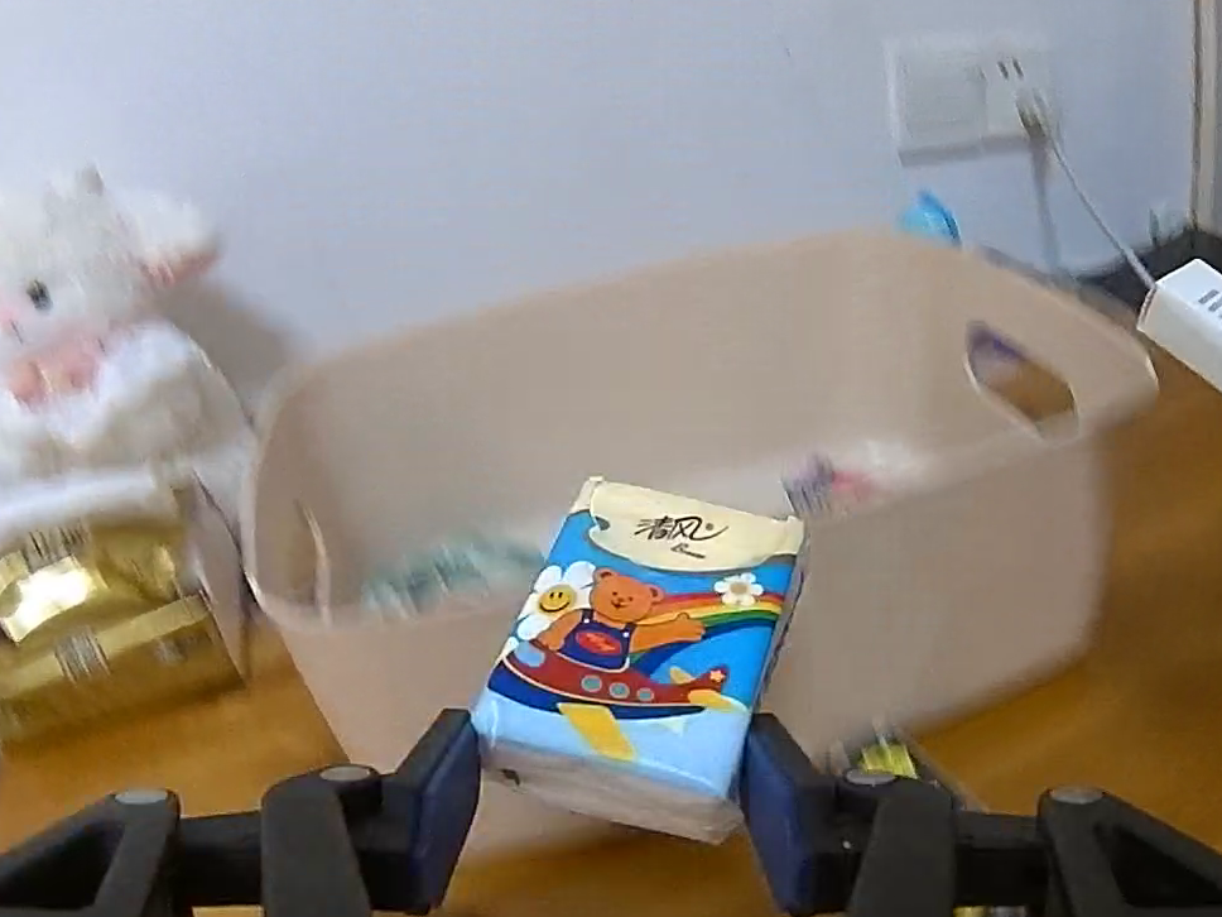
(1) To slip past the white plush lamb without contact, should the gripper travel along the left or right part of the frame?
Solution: Right.
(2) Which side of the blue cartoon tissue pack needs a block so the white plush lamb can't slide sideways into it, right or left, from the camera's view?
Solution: Left.
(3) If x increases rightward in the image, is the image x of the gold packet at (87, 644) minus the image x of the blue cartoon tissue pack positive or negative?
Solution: Negative.
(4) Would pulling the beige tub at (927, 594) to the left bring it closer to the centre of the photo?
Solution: Yes.
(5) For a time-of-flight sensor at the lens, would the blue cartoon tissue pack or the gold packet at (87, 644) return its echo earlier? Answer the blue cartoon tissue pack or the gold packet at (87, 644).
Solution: The blue cartoon tissue pack.
